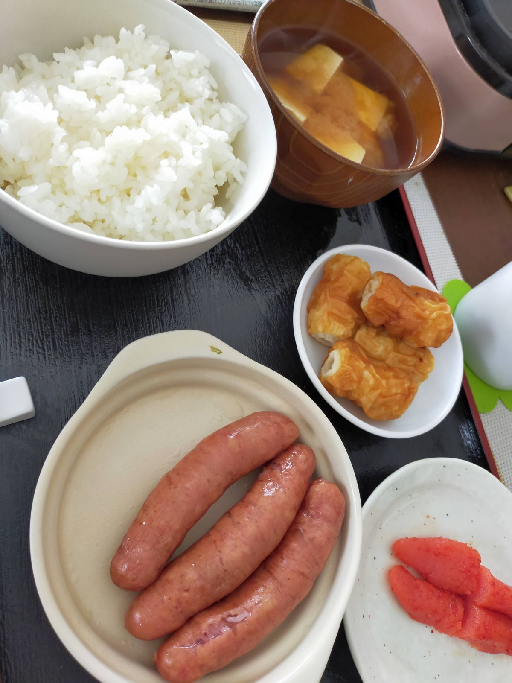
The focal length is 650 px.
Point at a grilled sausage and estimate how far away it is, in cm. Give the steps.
Position in the image: (225, 549)
Opposite edges: (138, 637), (314, 455)
Size in the image = √((314 - 138)² + (637 - 455)²) = 253 px
Physical size ≈ 10.2 cm
Depth = focal length · physical size / size in the image = 650 · 10.2 / 253 = 26.2 cm
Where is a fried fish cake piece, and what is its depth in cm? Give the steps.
Position in the image: (367, 382)
Opposite edges: (326, 358), (408, 406)
Size in the image = √((408 - 326)² + (406 - 358)²) = 95 px
Physical size ≈ 4.5 cm
Depth = focal length · physical size / size in the image = 650 · 4.5 / 95 = 30.8 cm
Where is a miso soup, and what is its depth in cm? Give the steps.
Position in the image: (341, 96)
Opposite edges: (268, 33), (413, 159)
Size in the image = √((413 - 268)² + (159 - 33)²) = 192 px
Physical size ≈ 10.0 cm
Depth = focal length · physical size / size in the image = 650 · 10.0 / 192 = 33.9 cm
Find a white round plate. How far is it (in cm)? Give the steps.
Position in the image: (427, 392)
Opposite edges: (317, 259), (435, 425)
Size in the image = √((435 - 317)² + (425 - 259)²) = 204 px
Physical size ≈ 10.4 cm
Depth = focal length · physical size / size in the image = 650 · 10.4 / 204 = 33.1 cm
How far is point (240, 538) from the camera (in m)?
0.264
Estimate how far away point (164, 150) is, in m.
0.276
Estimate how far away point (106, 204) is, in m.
0.267
